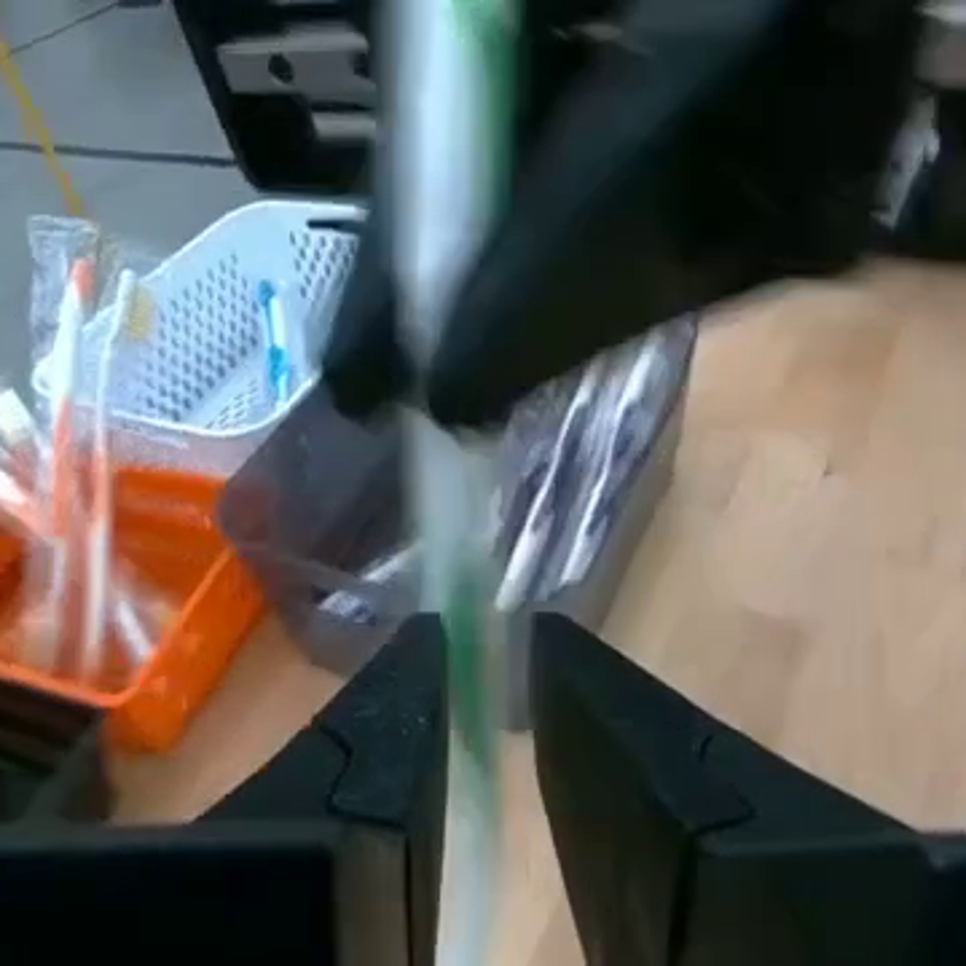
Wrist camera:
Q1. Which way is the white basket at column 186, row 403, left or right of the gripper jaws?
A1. left

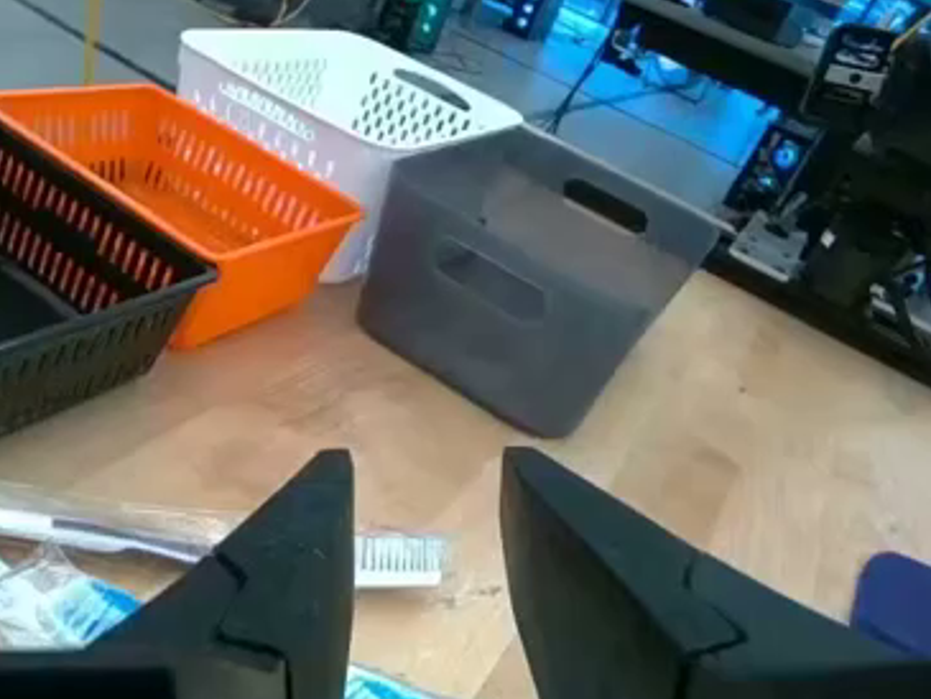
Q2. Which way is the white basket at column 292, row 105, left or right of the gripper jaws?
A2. left

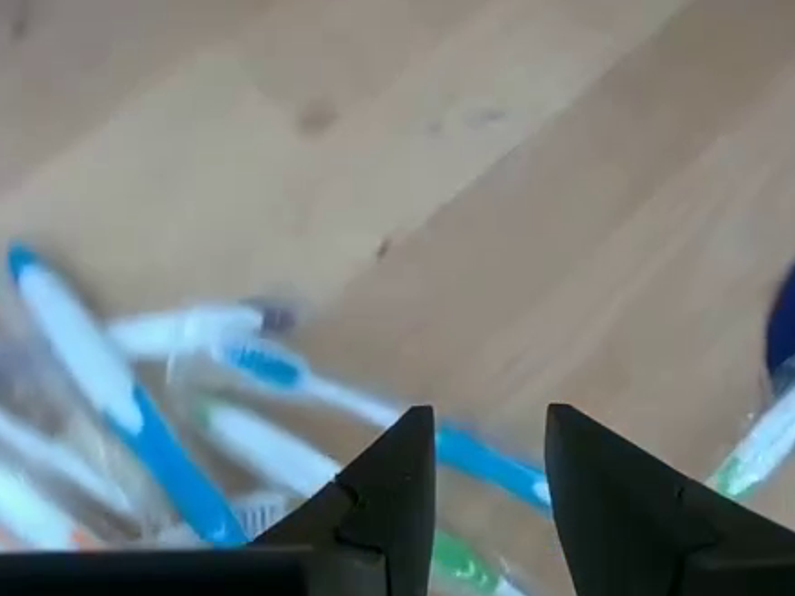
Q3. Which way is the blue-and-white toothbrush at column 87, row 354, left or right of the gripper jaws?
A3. left

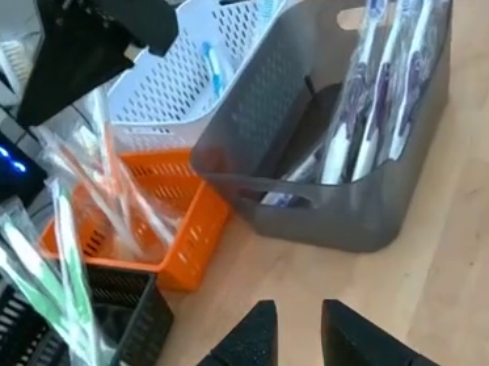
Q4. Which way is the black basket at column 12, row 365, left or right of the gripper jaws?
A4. left

